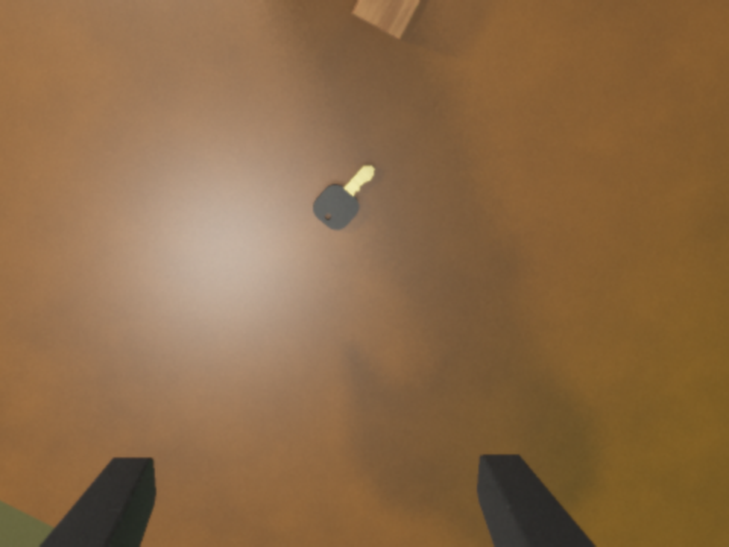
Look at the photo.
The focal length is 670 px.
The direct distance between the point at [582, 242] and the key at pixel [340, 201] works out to 15.0 cm.
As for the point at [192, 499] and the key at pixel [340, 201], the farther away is the point at [192, 499].
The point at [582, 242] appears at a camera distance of 41.6 cm.
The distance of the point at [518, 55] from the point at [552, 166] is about 6.7 cm.
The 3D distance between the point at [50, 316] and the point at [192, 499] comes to 15.6 cm.
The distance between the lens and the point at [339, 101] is 37.3 cm.
